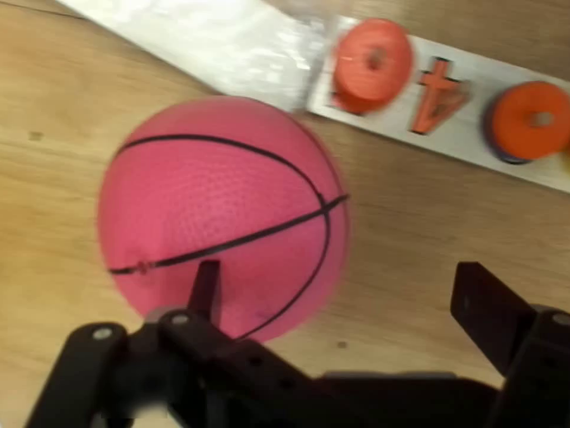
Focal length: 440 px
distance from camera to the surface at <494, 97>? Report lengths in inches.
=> 9.5 in
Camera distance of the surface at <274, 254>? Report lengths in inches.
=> 6.4 in
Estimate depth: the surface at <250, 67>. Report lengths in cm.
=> 23.6 cm
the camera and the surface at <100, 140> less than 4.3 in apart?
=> No
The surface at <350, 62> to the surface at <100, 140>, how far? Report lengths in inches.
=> 6.5 in
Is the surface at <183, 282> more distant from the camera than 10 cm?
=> Yes
